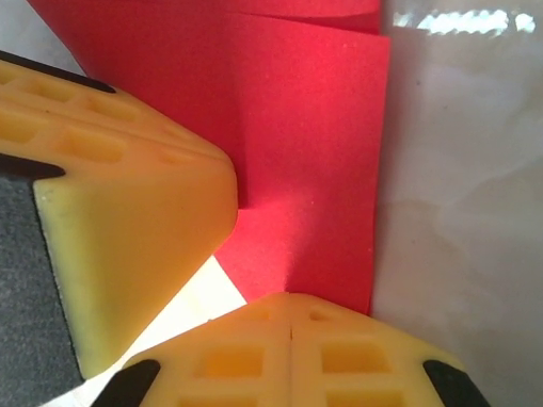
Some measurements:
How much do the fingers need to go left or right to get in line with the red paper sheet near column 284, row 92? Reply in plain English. Measured sideways from the fingers, the position of the red paper sheet near column 284, row 92 is 0.2 centimeters to the left.
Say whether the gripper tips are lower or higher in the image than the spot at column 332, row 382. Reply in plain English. In the image, the gripper tips appear higher than the spot at column 332, row 382.
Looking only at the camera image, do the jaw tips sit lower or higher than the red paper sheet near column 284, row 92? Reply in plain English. The jaw tips are lower in the camera image.
